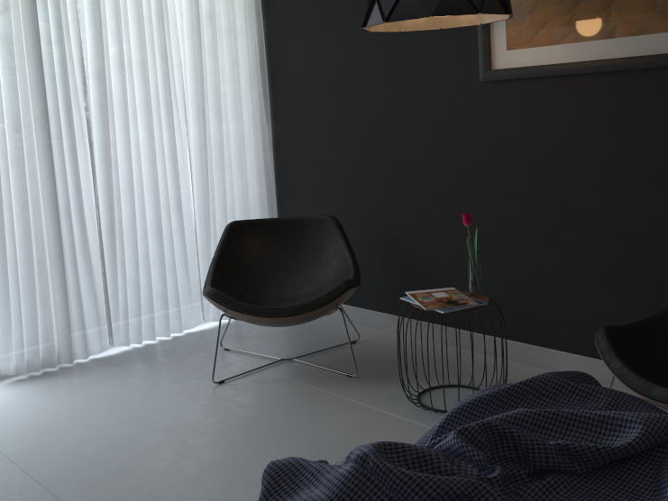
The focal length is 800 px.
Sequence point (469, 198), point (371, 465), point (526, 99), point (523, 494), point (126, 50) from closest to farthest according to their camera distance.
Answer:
point (371, 465)
point (523, 494)
point (526, 99)
point (469, 198)
point (126, 50)

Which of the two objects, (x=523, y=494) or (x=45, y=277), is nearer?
(x=523, y=494)

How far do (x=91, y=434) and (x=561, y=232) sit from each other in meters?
2.20

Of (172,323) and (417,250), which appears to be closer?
(417,250)

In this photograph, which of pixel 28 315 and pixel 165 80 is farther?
pixel 165 80

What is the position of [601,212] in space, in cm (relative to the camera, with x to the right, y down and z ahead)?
(113, -16, 344)

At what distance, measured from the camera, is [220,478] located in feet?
9.30

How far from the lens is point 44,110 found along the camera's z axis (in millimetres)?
3914

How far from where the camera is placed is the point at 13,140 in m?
3.87

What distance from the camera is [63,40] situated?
3.93 metres

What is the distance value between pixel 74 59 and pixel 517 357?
2.69m

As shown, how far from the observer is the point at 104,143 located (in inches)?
164

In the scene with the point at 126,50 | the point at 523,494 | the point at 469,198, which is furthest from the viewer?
the point at 126,50

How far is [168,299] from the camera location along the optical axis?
14.9 feet

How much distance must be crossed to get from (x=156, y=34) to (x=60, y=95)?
675mm

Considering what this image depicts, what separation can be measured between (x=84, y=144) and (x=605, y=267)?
8.61 ft

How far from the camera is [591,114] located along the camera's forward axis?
339 centimetres

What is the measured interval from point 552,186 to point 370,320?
4.67ft

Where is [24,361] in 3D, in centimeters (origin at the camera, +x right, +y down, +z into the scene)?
(-158, 57, 401)

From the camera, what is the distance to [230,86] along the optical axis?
15.5ft

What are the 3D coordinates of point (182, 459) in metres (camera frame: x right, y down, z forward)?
(-0.57, 0.78, 3.00)

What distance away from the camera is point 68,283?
417 centimetres

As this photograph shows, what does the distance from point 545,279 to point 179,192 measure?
2059 millimetres
